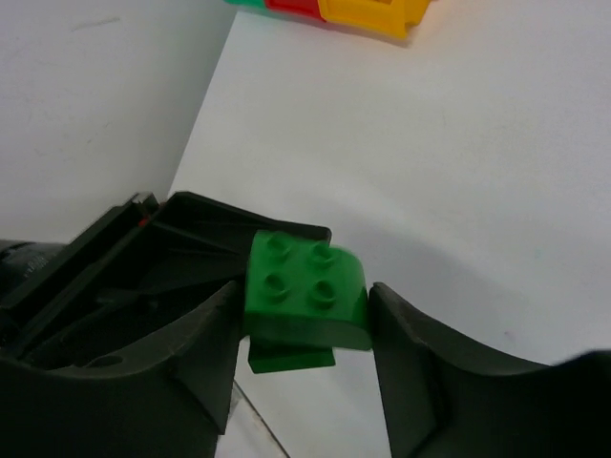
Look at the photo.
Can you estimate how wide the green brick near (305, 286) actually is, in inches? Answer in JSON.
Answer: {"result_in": 1.7}
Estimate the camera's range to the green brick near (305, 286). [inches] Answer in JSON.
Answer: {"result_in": 5.0}
